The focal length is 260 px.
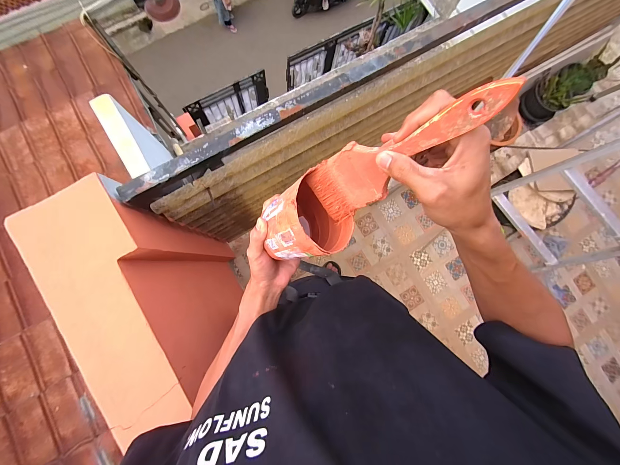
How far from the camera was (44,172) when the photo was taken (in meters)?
1.908

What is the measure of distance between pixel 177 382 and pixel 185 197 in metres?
0.391

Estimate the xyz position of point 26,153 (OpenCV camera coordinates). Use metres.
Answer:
(-2.139, -0.598, 1.968)

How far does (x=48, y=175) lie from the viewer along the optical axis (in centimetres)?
190.2

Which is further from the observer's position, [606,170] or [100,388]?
[606,170]

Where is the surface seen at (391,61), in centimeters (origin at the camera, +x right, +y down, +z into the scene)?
(19.5, -40.8, 62.1)

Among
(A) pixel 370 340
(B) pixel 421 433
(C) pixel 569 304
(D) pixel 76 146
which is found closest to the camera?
(B) pixel 421 433

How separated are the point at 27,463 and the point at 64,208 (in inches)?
77.02

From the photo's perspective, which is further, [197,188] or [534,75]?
[534,75]

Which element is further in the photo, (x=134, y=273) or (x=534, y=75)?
(x=534, y=75)

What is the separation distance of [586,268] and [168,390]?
88.83 inches

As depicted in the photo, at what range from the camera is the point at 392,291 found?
1.510 m

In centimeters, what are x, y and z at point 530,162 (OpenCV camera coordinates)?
(120.9, -38.5, 143.2)

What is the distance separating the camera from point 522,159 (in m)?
1.440

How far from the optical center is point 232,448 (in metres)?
0.213

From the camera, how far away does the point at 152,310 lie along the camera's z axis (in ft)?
1.682

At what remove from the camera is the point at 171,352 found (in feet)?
1.652

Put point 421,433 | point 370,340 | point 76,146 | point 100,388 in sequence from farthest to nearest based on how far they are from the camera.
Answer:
point 76,146 > point 100,388 > point 370,340 > point 421,433

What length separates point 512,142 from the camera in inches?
59.15

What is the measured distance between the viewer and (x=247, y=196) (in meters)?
0.843

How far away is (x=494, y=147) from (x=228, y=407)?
5.911 feet

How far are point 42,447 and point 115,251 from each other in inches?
75.23

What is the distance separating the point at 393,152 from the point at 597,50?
238.7 centimetres
